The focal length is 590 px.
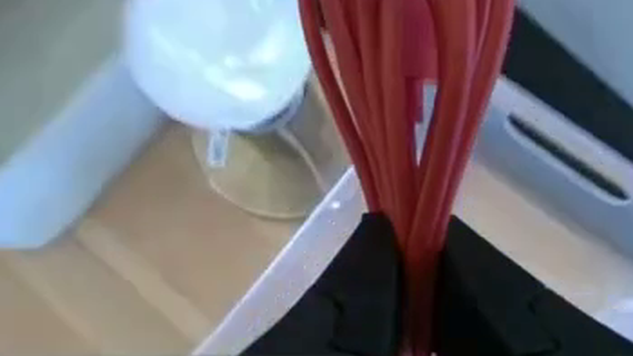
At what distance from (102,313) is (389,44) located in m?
0.254

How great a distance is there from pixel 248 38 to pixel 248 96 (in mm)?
18

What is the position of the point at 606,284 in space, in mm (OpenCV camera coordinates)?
(138, 51, 272)

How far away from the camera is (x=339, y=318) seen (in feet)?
0.221

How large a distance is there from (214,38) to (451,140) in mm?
97

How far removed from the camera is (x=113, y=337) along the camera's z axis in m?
0.297

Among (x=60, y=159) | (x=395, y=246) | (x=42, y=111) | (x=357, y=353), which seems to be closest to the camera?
(x=357, y=353)

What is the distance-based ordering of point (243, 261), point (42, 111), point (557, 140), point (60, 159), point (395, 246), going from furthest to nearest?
point (42, 111)
point (243, 261)
point (60, 159)
point (557, 140)
point (395, 246)

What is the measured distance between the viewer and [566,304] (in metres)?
0.070

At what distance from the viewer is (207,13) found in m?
0.166

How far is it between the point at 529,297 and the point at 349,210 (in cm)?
21.7

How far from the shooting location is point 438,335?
0.302 ft

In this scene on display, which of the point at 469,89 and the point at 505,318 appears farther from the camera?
the point at 469,89

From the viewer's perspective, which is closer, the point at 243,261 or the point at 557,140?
the point at 557,140

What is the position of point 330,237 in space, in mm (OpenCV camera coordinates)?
(7, 29, 291)

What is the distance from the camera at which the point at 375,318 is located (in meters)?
0.068

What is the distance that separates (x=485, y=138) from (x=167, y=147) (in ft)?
0.543

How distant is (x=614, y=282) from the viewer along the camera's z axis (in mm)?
271

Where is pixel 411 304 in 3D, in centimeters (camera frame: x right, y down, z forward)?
(1.5, 2.0, 9.5)

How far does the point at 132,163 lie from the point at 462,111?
0.839ft

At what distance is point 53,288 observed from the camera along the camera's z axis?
1.008 ft

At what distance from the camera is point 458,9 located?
8.8 centimetres

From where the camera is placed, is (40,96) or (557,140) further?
(40,96)
